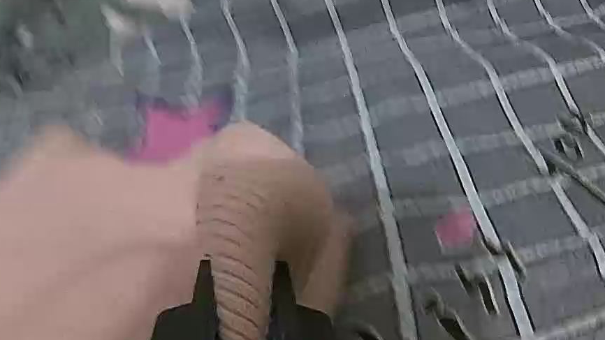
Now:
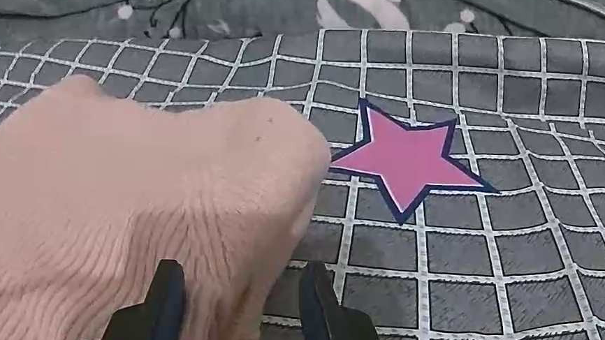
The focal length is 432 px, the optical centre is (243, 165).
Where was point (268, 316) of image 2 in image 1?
hidden
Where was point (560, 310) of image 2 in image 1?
hidden
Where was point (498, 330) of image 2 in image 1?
hidden
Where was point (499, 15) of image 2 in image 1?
out of view
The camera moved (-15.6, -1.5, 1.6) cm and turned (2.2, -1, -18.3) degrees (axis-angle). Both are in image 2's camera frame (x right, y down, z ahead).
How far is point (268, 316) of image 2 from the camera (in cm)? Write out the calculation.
Same point in image 1: hidden, so can't triangulate
Depth by eye ≈ 18.9 cm
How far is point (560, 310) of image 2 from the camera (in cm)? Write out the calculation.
Same point in image 1: hidden, so can't triangulate
Depth by eye ≈ 15.8 cm
